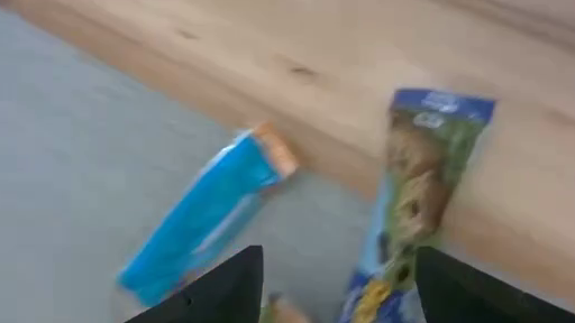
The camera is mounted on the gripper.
To bring the blue bar @ [206, 215] within the gripper's grasp, should the gripper travel toward the camera image's left side?
1) no 2) yes
2
If you stood behind the lens, would the blue bar @ [206, 215] be on your right compared to the multicoloured bar @ [411, 236]?
1) yes 2) no
2
